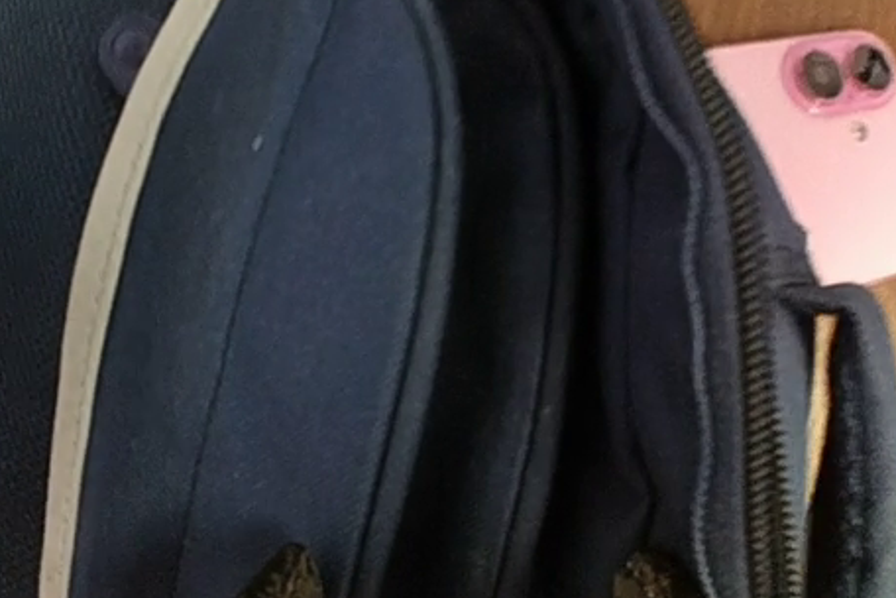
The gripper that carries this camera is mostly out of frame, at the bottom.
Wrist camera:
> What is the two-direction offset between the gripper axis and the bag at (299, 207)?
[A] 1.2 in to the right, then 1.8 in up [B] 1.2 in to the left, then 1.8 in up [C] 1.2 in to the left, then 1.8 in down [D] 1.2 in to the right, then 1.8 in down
B
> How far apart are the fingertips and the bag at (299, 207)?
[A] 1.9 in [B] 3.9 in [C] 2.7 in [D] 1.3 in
C
